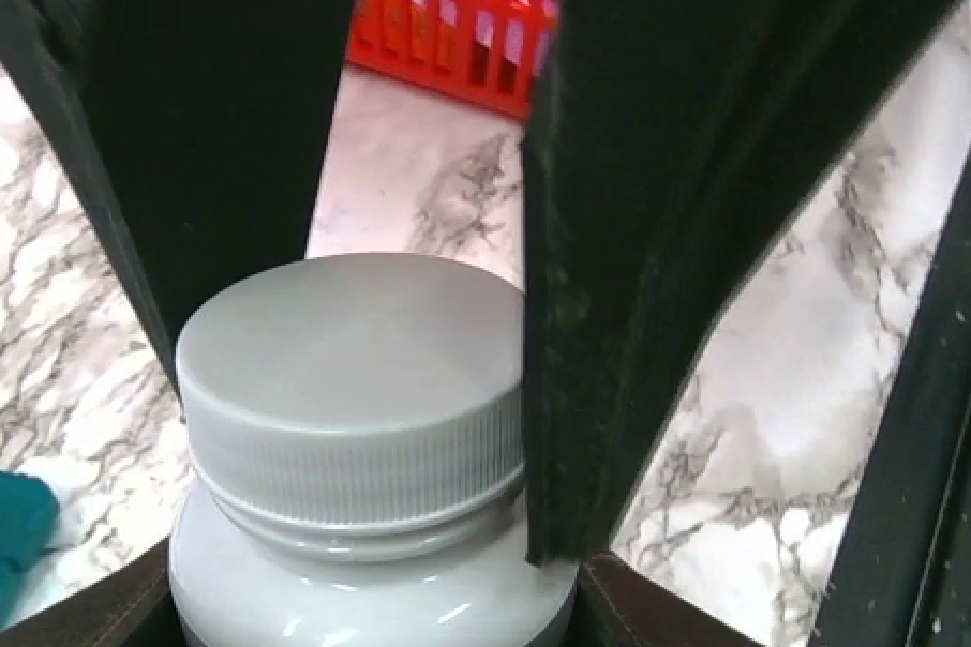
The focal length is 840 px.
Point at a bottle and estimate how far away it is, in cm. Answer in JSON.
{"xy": [374, 630], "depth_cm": 8.4}
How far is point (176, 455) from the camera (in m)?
0.313
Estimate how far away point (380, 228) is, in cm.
38.0
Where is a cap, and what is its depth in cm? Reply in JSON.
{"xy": [350, 380], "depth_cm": 7.9}
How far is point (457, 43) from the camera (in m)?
0.388
